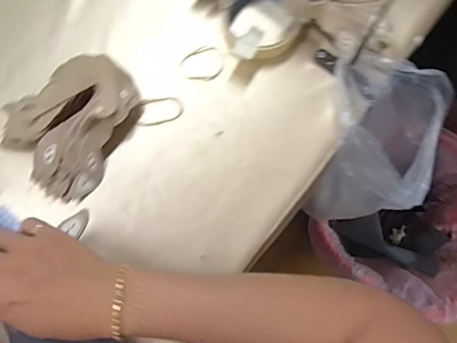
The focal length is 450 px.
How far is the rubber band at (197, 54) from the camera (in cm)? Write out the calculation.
Opposite edges: (179, 63), (225, 63)
Actual size ≈ 5.2 cm
Size in the image = 225 − 179 = 46 px
Depth = focal length × actual size / size in the image = 450 × 5.2 / 46 = 50.9 cm
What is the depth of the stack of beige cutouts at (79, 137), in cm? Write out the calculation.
Opposite edges: (31, 179), (137, 87)
Actual size ≈ 14.6 cm
Size in the image = √((137 − 31)² + (179 − 87)²) = 140 px
Depth = focal length × actual size / size in the image = 450 × 14.6 / 140 = 46.9 cm
